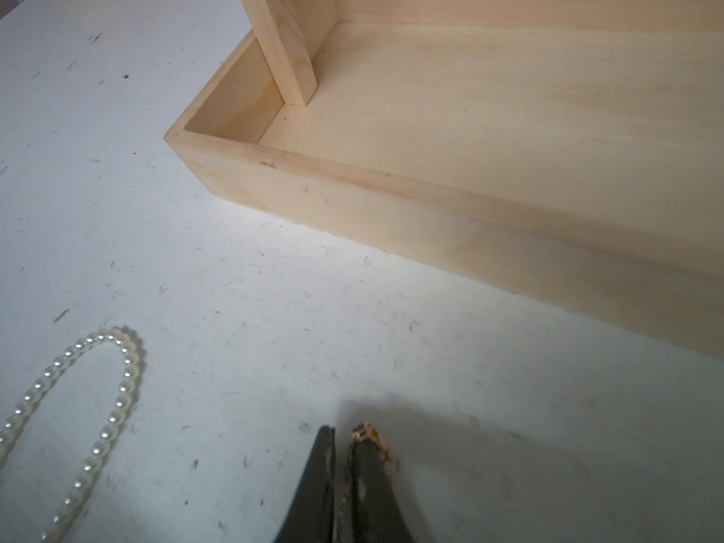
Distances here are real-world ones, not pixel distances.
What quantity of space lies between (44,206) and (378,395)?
23.4 centimetres

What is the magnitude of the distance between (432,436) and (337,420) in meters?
0.031

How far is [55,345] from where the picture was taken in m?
0.136

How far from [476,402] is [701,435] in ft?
0.187

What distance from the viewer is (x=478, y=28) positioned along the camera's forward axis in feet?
0.565

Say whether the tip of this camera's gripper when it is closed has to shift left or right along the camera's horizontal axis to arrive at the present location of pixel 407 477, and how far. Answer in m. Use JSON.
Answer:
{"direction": "right", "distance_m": 0.019}

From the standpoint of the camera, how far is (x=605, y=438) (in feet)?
0.301

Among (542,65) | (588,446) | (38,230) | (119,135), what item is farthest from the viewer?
(119,135)

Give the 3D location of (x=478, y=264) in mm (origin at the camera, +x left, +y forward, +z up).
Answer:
(-40, 107, 2)

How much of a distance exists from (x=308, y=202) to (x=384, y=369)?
66 mm

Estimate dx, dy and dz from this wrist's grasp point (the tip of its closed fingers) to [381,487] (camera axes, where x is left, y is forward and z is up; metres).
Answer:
(-0.009, -0.025, 0.004)

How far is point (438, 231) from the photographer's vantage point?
10.1 cm

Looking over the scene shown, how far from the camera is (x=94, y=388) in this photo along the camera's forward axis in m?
0.124

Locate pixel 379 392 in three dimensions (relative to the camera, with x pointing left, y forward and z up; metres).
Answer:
(-0.006, 0.106, -0.039)

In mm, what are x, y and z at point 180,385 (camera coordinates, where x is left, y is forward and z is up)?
(73, 118, -43)

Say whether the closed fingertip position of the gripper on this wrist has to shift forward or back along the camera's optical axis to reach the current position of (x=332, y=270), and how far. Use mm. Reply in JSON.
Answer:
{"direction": "forward", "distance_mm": 33}

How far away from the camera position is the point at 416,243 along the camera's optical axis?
11.2 cm

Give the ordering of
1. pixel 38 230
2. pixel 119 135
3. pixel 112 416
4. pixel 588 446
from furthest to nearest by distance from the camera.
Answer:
pixel 119 135 > pixel 38 230 > pixel 112 416 > pixel 588 446

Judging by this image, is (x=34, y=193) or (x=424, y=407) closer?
(x=424, y=407)

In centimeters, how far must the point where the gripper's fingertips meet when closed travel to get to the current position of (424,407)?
2.7

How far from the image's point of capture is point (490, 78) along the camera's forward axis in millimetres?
155

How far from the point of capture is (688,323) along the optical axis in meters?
0.089

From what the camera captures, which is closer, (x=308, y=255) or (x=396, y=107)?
(x=308, y=255)

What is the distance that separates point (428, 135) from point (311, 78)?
75 mm

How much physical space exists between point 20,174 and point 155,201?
0.134 meters

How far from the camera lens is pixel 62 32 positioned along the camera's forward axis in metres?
0.297
